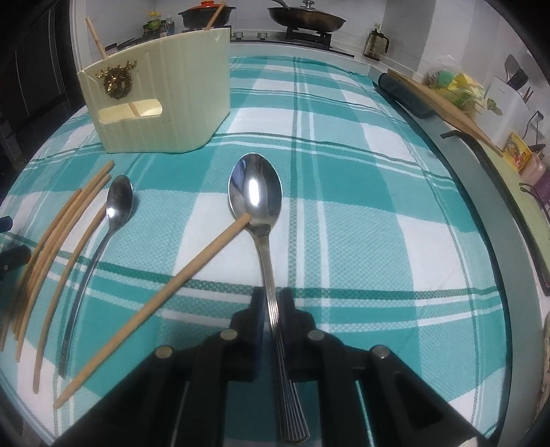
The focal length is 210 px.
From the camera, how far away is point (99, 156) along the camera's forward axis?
0.193m

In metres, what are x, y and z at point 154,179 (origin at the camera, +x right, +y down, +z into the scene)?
(-0.111, -0.055, 0.173)

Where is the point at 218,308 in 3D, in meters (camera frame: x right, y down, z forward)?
(-0.032, 0.043, 0.120)

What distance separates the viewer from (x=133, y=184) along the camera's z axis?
0.552 ft

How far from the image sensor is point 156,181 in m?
0.171

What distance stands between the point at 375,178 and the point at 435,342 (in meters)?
0.166

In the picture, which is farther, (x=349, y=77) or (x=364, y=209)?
(x=349, y=77)

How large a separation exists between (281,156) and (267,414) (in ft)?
0.692

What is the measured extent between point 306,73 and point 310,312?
0.552 meters

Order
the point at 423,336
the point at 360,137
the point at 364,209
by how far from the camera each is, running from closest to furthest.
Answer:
1. the point at 423,336
2. the point at 364,209
3. the point at 360,137

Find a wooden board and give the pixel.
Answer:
[447, 106]

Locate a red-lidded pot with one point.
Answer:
[206,13]

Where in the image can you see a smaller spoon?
(118,203)

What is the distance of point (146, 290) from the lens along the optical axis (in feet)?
0.392

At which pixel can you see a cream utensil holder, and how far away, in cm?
[158,100], 13.9 cm

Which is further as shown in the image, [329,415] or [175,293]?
[175,293]

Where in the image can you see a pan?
(305,17)

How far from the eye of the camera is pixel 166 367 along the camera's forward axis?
0.054 meters

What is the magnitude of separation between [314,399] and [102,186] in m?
0.259

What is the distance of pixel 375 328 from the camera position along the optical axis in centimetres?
11.7

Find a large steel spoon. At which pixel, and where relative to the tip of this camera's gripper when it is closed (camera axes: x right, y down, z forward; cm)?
(256,192), offset (-1.2, -7.0, 2.2)

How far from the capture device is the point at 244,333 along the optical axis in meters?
0.077

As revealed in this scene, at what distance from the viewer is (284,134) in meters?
0.223
